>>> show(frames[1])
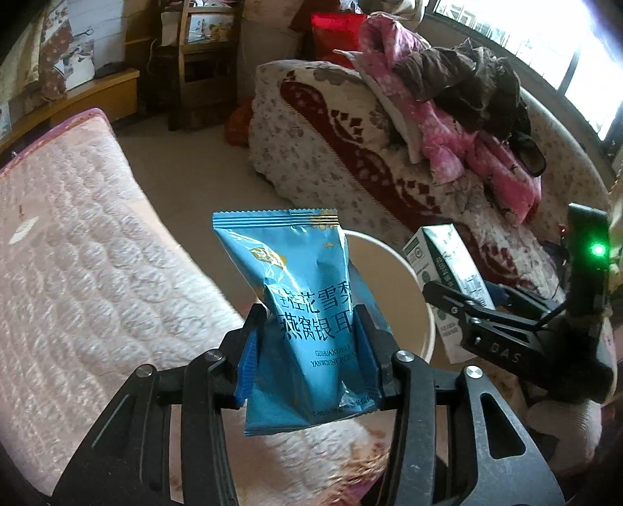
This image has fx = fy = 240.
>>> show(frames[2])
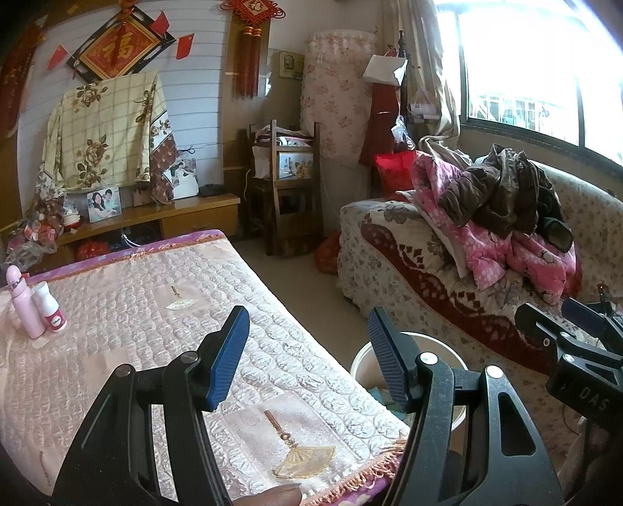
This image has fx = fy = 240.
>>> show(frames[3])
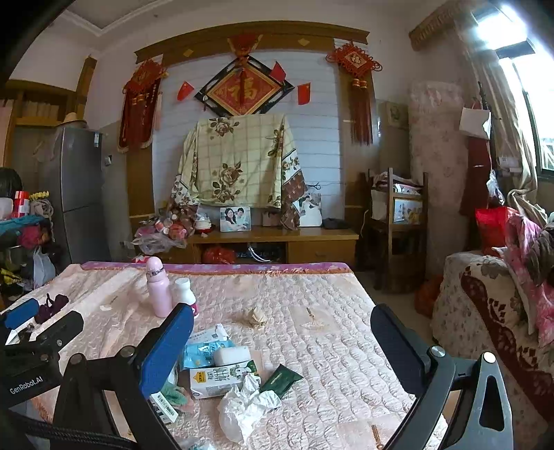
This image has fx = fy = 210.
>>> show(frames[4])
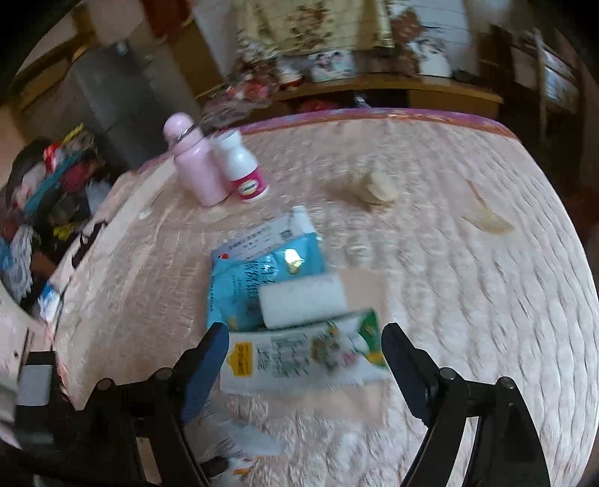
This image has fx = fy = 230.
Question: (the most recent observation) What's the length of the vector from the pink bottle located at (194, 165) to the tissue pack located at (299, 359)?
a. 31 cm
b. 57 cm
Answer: a

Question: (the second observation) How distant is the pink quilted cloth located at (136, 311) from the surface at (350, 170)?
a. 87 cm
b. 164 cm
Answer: b

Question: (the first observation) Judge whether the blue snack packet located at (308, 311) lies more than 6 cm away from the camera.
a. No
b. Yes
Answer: b

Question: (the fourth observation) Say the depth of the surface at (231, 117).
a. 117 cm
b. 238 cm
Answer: a

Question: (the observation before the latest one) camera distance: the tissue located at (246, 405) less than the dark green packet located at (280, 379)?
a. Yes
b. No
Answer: a

